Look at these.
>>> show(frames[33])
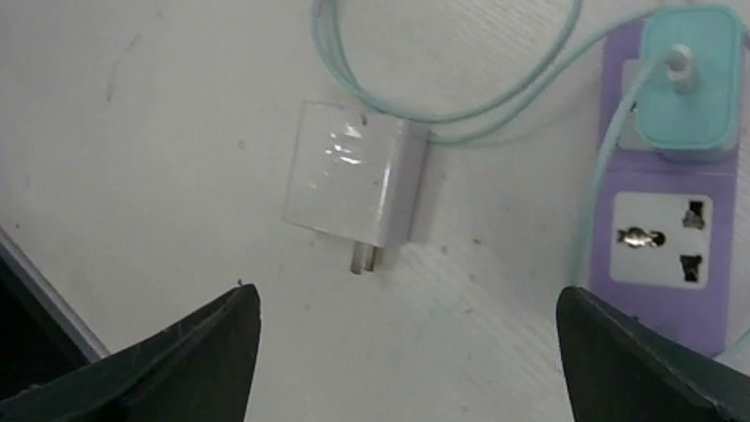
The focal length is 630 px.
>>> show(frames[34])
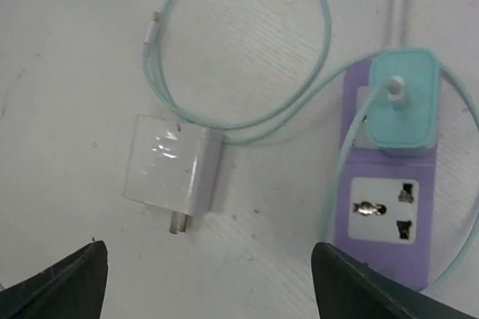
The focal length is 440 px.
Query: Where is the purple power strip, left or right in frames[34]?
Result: Right.
